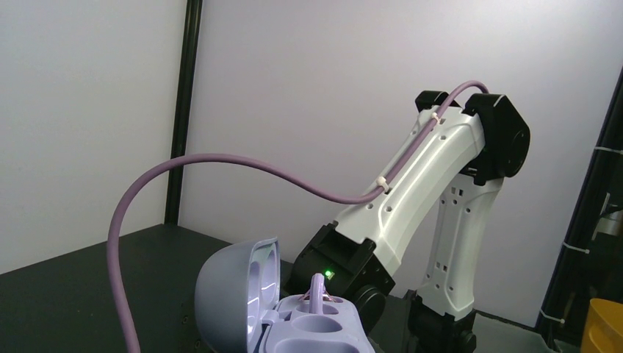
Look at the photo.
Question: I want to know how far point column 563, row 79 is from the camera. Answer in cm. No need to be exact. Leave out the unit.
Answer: 66

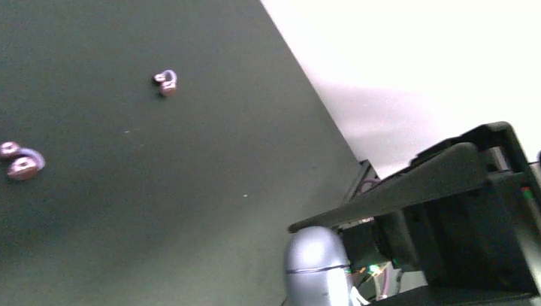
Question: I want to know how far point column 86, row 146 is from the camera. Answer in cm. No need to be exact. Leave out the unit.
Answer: 27

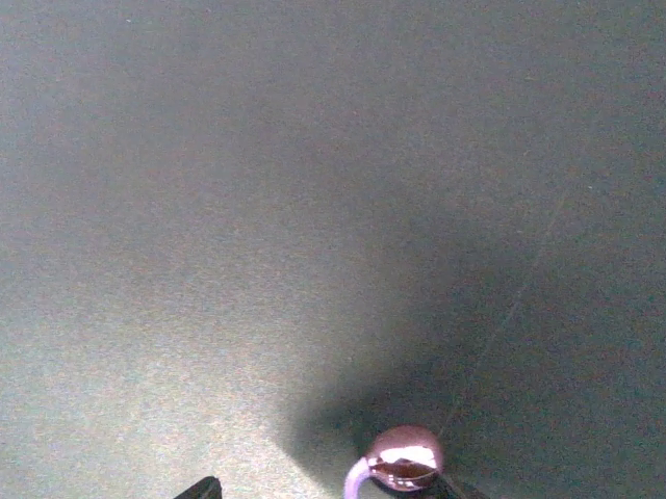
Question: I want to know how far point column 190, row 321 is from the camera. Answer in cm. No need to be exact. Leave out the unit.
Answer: 14

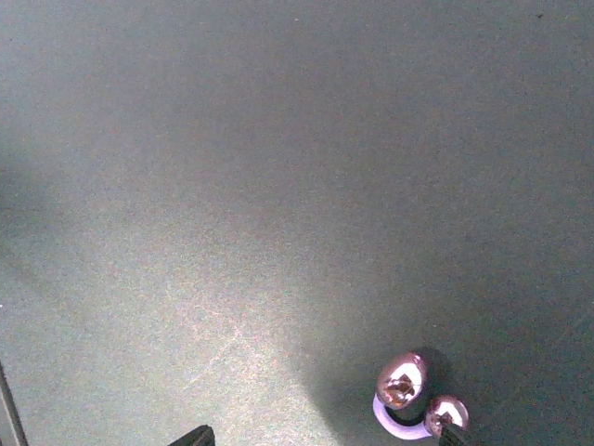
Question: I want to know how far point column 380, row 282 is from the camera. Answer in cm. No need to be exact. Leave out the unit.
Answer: 14

